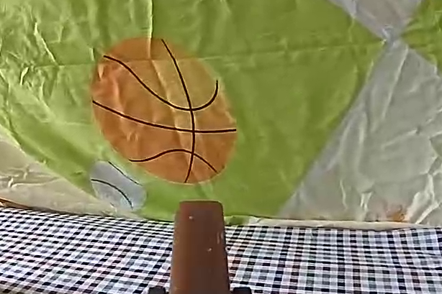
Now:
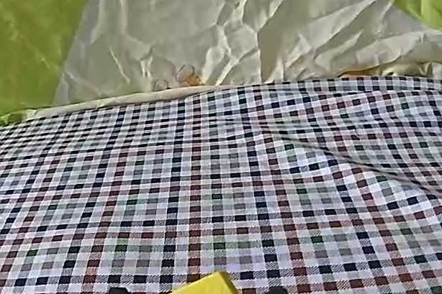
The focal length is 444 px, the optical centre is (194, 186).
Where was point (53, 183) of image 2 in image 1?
[301, 284]
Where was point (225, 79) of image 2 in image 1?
[424, 219]
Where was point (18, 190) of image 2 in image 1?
[268, 285]
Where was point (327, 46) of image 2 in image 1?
out of view
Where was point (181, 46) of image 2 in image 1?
[397, 187]
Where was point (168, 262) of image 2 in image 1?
out of view
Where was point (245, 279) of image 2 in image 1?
out of view
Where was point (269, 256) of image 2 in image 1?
out of view
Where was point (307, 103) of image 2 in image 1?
out of view
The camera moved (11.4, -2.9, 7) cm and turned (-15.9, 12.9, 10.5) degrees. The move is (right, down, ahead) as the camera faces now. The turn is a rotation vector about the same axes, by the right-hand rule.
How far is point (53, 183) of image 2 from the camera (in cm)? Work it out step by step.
In image 1: (301, 284)
Lens distortion: too large to triangulate
Depth by eye ≈ 31.5 cm
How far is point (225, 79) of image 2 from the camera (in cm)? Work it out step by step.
In image 1: (424, 219)
Lens distortion: too large to triangulate
Depth by eye ≈ 41.3 cm
